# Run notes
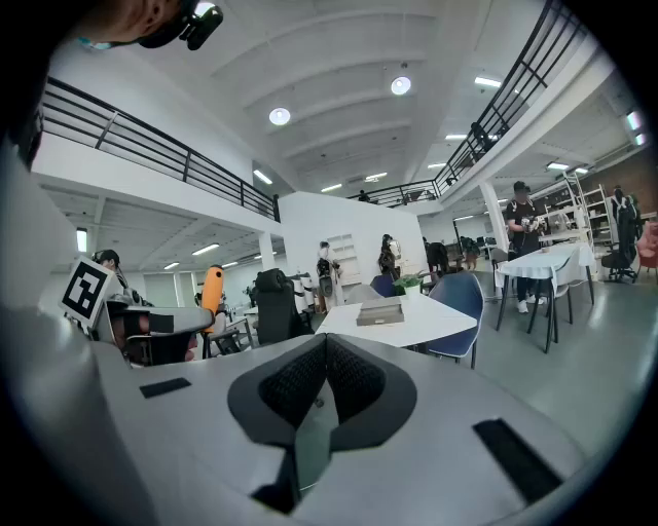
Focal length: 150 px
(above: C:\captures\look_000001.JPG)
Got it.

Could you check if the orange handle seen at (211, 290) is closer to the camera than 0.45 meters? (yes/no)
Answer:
yes
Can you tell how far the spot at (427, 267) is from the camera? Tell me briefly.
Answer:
3.61 meters from the camera.
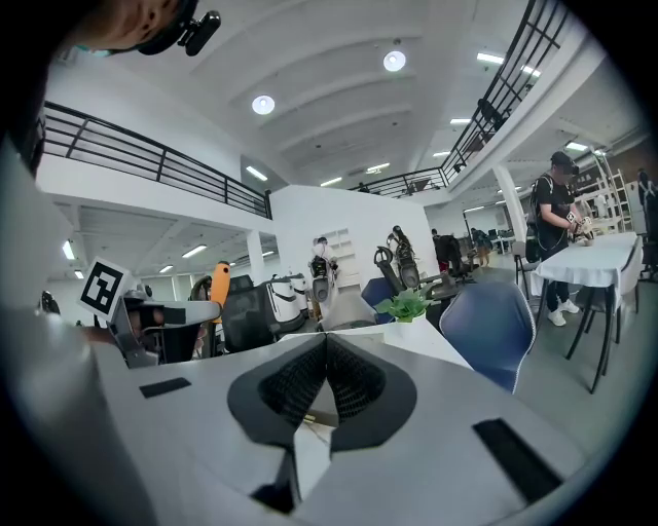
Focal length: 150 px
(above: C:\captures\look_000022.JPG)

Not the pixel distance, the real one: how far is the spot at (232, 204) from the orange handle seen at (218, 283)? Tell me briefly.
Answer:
Roughly 3.97 meters in a straight line.
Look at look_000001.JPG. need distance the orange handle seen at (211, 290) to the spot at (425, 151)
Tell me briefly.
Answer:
My estimate is 7.27 meters.
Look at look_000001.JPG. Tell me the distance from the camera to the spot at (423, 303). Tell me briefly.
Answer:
Looks like 0.82 meters.
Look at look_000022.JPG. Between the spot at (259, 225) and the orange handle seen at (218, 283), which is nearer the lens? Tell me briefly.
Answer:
The orange handle seen at (218, 283), I think.
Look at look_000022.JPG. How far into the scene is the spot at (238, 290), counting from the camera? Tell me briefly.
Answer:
I'd estimate 1.40 meters.
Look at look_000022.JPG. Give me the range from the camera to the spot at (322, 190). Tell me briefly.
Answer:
3.81 meters from the camera.
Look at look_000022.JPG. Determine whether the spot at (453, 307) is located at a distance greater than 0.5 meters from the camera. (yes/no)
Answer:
yes
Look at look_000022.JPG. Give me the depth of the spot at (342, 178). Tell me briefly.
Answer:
Approximately 7.42 meters.
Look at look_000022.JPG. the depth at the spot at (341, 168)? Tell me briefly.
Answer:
It's 6.79 meters away.
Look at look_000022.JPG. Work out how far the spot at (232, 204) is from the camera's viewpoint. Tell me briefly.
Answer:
It's roughly 3.26 meters from the lens.
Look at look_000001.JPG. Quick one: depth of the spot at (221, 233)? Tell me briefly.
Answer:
3.68 meters from the camera.
